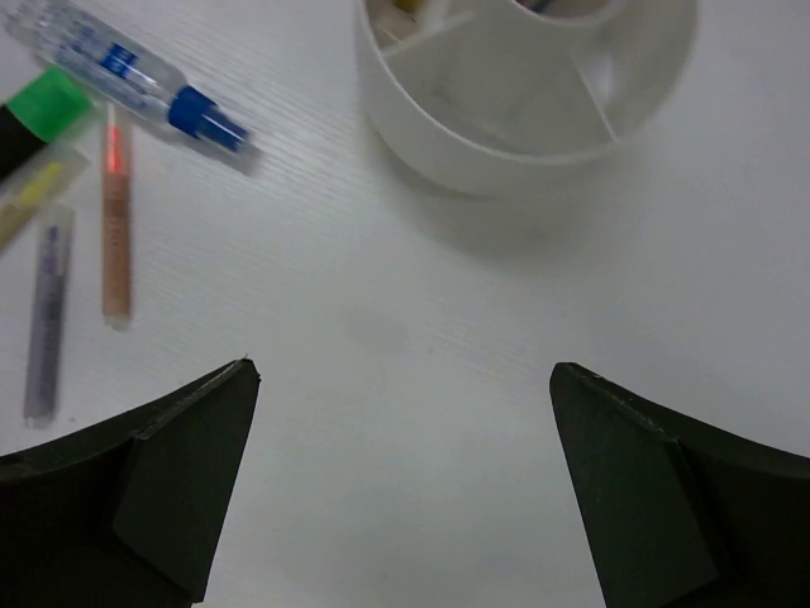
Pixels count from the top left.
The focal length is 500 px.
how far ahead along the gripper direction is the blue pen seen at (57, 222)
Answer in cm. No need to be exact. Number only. 12
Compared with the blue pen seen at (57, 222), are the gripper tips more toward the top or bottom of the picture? bottom
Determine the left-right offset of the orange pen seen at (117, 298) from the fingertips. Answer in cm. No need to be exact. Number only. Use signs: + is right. -15
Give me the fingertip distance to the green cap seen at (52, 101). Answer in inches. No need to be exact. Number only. 10
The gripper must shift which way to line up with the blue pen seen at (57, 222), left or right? left
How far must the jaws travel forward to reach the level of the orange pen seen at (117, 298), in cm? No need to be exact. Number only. 9
